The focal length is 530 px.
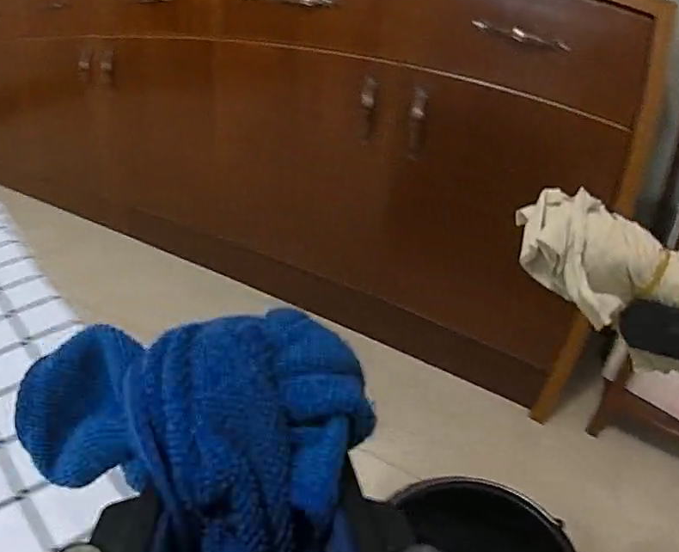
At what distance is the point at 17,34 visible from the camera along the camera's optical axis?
48.36 inches

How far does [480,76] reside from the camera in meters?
0.77

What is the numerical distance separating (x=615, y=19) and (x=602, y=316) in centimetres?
65.6

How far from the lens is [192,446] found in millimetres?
89

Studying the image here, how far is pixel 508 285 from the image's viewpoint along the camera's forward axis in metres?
0.89

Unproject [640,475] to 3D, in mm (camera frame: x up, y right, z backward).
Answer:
(-363, 609, -855)

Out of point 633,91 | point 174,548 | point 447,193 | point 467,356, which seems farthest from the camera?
point 467,356

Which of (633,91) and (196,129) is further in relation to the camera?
(196,129)

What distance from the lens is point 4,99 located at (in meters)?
1.39

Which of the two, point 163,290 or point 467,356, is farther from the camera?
point 163,290

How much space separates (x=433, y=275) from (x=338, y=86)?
0.38 metres

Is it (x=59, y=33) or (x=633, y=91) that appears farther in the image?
(x=59, y=33)

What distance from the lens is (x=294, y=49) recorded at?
2.931 ft

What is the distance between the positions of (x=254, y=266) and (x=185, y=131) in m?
0.34

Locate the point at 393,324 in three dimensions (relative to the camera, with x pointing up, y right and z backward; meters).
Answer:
(-0.096, 0.109, -1.057)

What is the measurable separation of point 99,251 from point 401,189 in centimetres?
83.1

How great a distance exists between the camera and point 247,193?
1087mm

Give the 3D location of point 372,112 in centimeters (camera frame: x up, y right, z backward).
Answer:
(28.3, 6.3, -88.1)

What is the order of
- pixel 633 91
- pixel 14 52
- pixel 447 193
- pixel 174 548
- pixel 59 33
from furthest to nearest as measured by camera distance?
pixel 14 52 → pixel 59 33 → pixel 447 193 → pixel 633 91 → pixel 174 548

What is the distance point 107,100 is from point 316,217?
0.63m

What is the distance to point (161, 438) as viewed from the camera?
9.1 cm

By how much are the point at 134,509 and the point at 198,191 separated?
1.13 meters

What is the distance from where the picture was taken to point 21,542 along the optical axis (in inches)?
7.08
